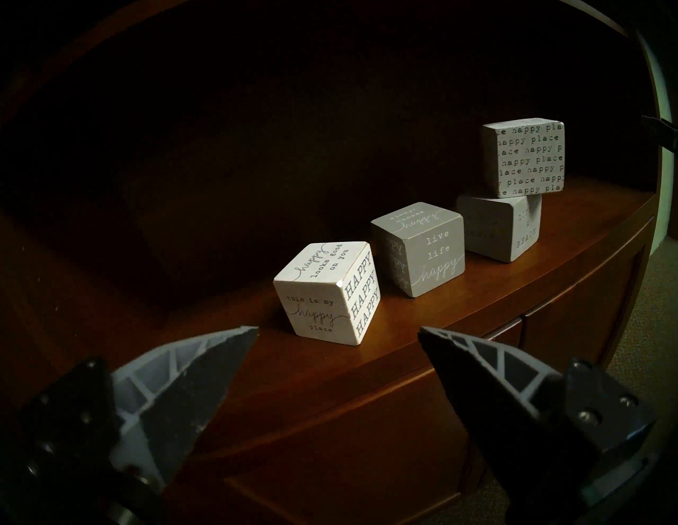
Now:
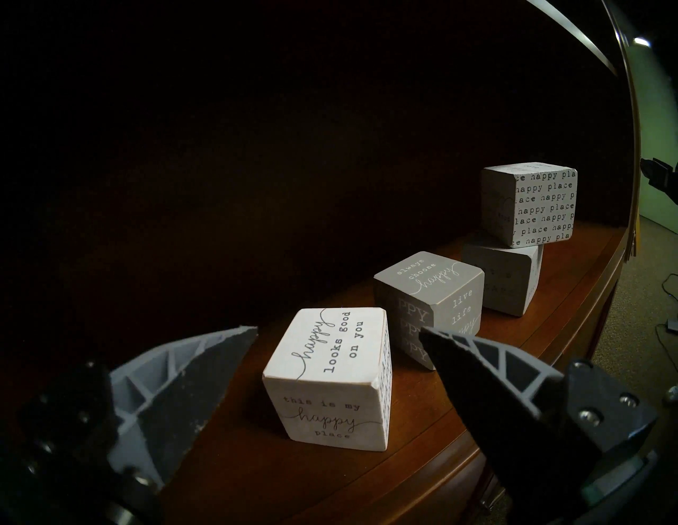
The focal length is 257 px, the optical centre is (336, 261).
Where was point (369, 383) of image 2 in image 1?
[335, 283]
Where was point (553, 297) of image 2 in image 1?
[549, 249]
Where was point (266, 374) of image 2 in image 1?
[275, 279]
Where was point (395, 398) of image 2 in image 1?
[377, 314]
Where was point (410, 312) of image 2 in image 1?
[393, 248]
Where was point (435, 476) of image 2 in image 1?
[398, 375]
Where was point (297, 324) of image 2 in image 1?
[304, 252]
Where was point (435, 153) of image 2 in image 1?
[458, 113]
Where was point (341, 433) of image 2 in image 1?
[326, 327]
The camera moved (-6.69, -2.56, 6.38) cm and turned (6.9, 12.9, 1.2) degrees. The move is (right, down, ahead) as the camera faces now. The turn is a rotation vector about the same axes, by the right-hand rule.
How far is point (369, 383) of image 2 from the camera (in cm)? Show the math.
Same point in image 1: (335, 283)
Lens distortion: small
With the camera's turn undone = (335, 283) rotated by (-6.9, -12.9, -1.2) degrees = (276, 316)
Parallax in x = 276 - 369 = -93 px
Pixels from centre = 276 - 336 = -60 px
Depth = (focal length * move right - pixels from centre * move ahead) / parallax = (257 * (-6.69) - (-60) * 6.38) / (-93) = (-1719.33 - (-382.8)) / (-93) = -1336.53 / (-93) = 14.4 cm
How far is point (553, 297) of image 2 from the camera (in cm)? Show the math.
Same point in image 1: (549, 249)
Lens distortion: too large to triangulate
Depth ≈ 27.8 cm
